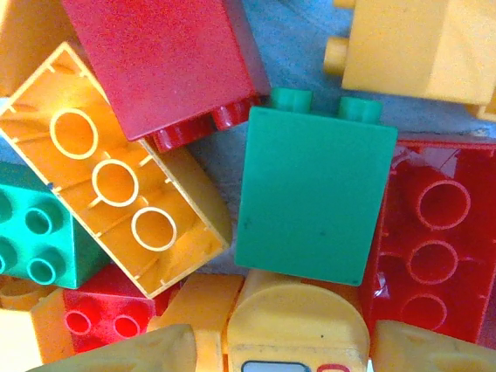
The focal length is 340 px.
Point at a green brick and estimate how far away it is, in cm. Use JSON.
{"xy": [315, 176], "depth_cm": 7.5}
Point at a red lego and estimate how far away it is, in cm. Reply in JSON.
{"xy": [177, 65], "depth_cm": 7.1}
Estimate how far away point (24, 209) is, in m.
0.101
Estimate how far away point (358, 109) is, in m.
0.073
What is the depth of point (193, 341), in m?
0.092
